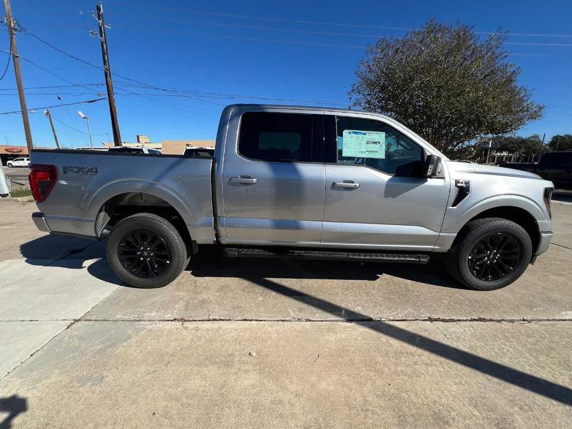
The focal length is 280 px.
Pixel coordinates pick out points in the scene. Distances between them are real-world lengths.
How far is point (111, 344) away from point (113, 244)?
4.12 feet

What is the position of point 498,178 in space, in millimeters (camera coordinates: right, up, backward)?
(2344, 396, -3119)

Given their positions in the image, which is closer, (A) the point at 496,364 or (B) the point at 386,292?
(A) the point at 496,364

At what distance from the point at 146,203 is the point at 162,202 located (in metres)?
0.19

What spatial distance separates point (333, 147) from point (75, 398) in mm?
2998

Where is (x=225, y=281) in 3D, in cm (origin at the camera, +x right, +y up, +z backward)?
(-77, -84, -355)

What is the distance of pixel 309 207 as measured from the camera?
122 inches

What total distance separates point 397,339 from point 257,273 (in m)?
1.91

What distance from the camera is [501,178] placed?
10.2 feet

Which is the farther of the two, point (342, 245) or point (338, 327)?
point (342, 245)

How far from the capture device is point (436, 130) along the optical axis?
456 inches

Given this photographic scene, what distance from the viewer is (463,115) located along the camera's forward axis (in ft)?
34.2

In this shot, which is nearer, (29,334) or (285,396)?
(285,396)

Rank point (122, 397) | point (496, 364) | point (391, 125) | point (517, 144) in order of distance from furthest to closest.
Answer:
point (517, 144)
point (391, 125)
point (496, 364)
point (122, 397)

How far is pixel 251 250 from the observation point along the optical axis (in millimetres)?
3267

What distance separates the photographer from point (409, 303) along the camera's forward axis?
3073 mm

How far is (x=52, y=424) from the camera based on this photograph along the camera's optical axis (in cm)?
166

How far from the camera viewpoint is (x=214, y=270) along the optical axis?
3.87m

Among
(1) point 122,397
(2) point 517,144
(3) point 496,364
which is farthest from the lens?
(2) point 517,144

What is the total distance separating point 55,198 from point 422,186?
4.05 meters

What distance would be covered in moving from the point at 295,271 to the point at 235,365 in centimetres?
182

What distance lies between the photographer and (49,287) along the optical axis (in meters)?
3.37

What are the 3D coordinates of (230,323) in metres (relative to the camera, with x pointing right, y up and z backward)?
(-0.53, -1.03, -2.67)
